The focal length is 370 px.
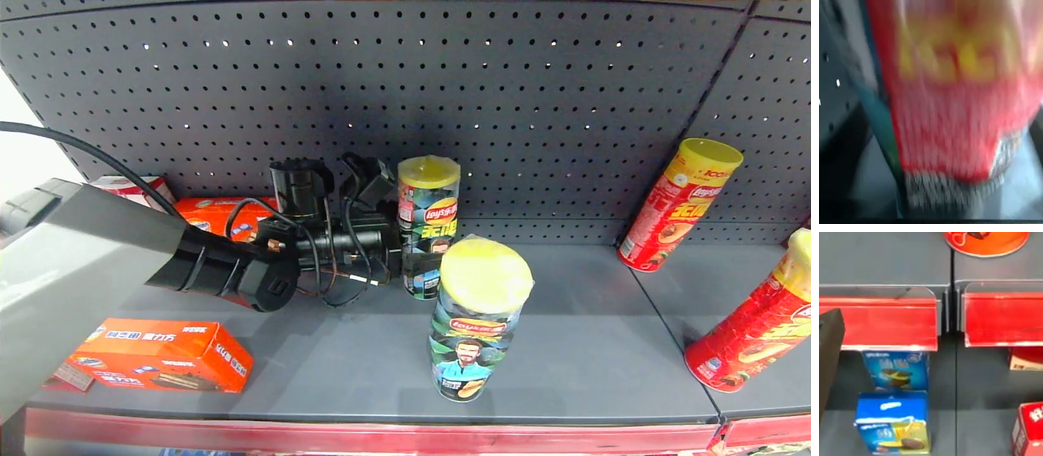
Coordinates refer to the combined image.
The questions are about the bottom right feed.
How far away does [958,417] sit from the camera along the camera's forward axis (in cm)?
60.0

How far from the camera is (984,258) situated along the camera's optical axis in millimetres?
281

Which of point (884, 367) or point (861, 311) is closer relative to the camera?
point (861, 311)

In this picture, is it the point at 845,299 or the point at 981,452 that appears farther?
the point at 981,452

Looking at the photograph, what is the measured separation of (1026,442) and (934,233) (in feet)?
1.031

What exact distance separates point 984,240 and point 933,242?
4.6cm

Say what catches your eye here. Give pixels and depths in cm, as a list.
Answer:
- blue box (889, 425): 48.5 cm

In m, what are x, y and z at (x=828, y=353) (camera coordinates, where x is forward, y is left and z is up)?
(0.110, 0.029, -0.003)

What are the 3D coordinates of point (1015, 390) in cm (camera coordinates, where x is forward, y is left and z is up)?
(61.8, -14.5, -7.9)

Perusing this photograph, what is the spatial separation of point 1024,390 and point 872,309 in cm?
41.5

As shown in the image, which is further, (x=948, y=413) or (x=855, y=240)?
(x=948, y=413)

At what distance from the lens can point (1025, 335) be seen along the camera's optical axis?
0.865ft

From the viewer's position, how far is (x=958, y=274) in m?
0.274

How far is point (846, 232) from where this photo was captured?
303mm

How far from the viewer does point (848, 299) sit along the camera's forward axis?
26.8 centimetres

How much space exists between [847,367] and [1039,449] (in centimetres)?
34.5

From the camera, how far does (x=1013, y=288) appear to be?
0.268 meters

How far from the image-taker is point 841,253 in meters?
0.290
